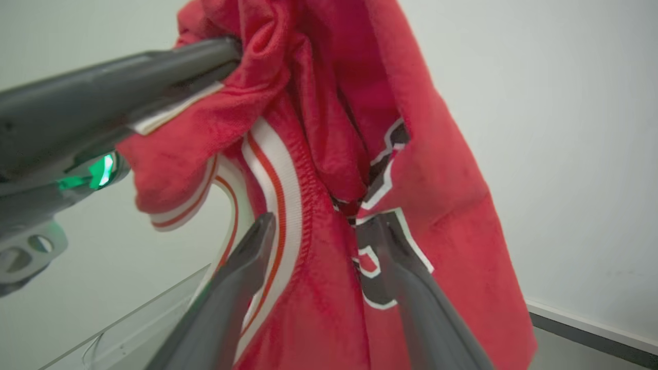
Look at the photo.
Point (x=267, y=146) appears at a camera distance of 101 mm.
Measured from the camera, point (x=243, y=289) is 78 mm away.
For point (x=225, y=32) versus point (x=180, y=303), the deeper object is point (x=180, y=303).
